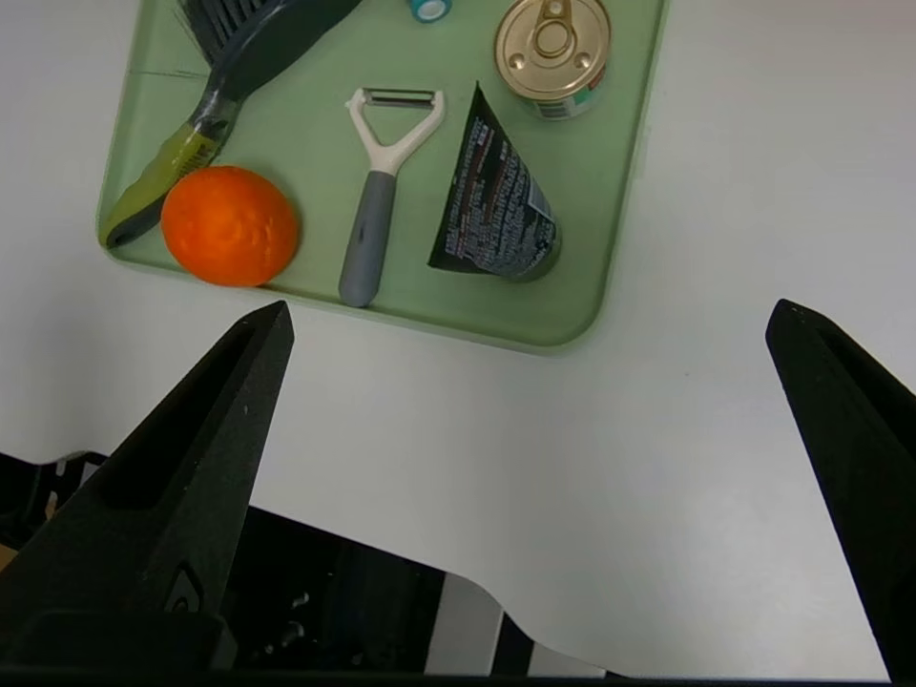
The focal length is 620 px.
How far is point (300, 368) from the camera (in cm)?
40.9
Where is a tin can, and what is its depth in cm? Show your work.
Location: (551, 36)
Endpoints: (495, 60), (606, 60)
Apparent size = 606 - 495 = 111 px
Physical size ≈ 6.1 cm
Depth = focal length · physical size / apparent size = 620 · 6.1 / 111 = 34.1 cm
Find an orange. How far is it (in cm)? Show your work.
Location: (229, 227)
Endpoints: (160, 226), (297, 226)
Apparent size = 297 - 160 = 137 px
Physical size ≈ 7.8 cm
Depth = focal length · physical size / apparent size = 620 · 7.8 / 137 = 35.3 cm
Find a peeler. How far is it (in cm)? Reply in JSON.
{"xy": [386, 156], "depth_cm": 39.5}
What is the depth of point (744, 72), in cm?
35.3
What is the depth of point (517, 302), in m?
0.37
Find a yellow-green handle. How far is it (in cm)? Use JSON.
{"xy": [187, 151], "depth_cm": 41.5}
